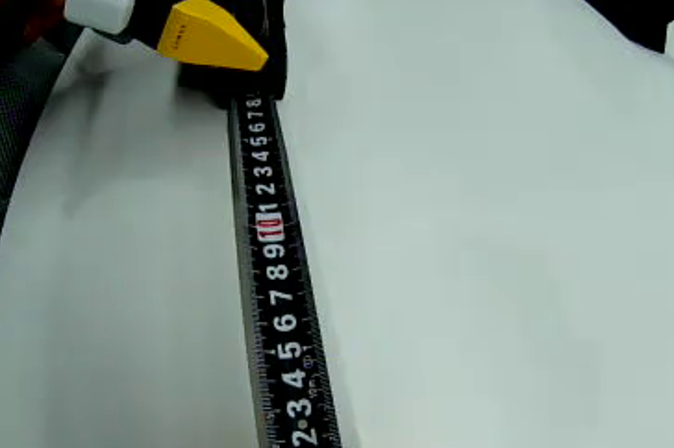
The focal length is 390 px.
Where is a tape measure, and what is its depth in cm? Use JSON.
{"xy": [287, 365], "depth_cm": 12.1}
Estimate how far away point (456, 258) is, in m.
0.157
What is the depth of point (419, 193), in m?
0.170
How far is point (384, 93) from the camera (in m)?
0.197
